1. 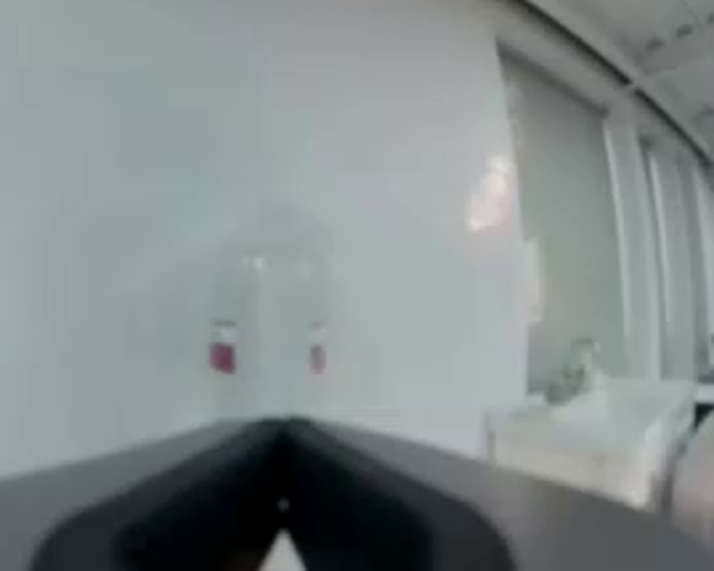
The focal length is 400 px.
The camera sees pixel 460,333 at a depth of 54.5 inches.
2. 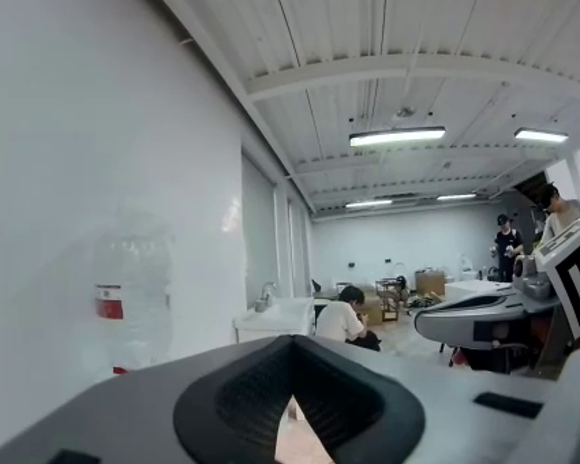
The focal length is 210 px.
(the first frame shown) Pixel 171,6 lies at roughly 33.5 inches from the camera.
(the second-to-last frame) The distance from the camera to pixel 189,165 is 35.0 inches.
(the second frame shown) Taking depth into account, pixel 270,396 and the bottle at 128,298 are 24.9 inches apart.
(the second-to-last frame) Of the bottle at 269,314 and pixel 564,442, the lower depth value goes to the bottle at 269,314.
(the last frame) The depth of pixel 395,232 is 188.1 inches.
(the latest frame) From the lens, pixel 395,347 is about 91.4 inches away.
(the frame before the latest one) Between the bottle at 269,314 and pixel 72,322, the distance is 17.6 inches.
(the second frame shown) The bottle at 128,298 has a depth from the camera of 19.5 inches.
